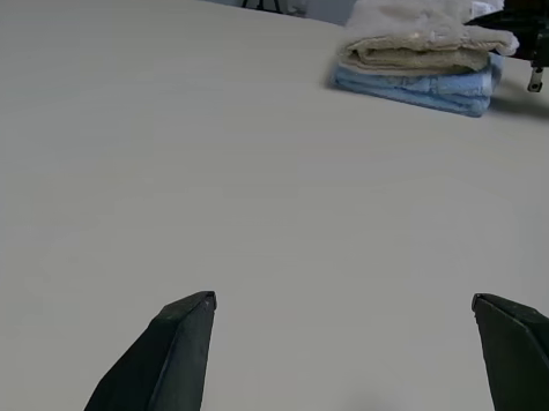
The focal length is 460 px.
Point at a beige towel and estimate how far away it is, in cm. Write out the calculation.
Position in the image: (406, 30)
Opposite edges: (346, 29), (489, 29)
Size in pixels = 489 − 346 = 143 px
Real size ≈ 16.2 cm
Depth = focal length × real size / size in pixels = 460 × 16.2 / 143 = 52.1 cm
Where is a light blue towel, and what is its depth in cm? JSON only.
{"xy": [461, 94], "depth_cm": 51.4}
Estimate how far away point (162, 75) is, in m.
0.58
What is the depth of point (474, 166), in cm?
43.8
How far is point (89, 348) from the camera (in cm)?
22.9
